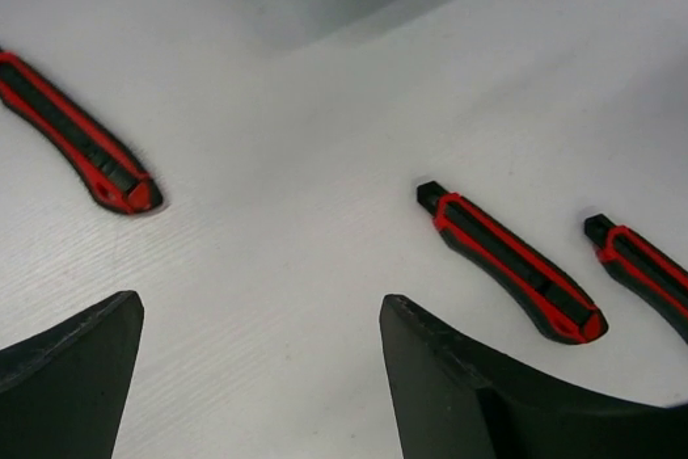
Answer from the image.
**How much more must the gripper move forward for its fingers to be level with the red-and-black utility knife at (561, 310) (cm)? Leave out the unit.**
10.1

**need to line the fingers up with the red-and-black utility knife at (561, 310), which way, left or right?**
right

